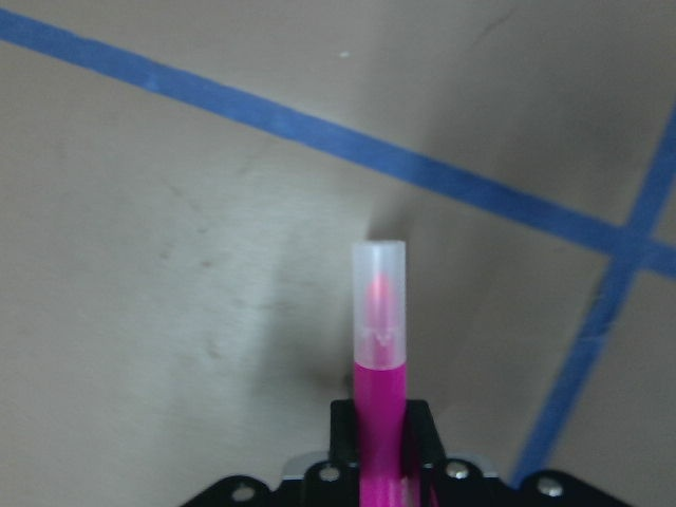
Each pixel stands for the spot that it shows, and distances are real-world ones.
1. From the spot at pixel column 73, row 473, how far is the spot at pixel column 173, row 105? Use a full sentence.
The distance separating the spot at pixel column 73, row 473 and the spot at pixel column 173, row 105 is roughly 13.8 cm.
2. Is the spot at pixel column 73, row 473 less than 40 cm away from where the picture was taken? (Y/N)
Y
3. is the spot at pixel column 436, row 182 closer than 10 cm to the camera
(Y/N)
N
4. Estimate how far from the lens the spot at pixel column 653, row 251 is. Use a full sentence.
The spot at pixel column 653, row 251 sits 16.4 cm from the camera.
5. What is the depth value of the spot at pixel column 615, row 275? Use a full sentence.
Looking through the camera, the spot at pixel column 615, row 275 is about 16.6 cm away.
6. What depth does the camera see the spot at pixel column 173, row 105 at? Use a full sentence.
The range from the camera to the spot at pixel column 173, row 105 is 16.4 cm.
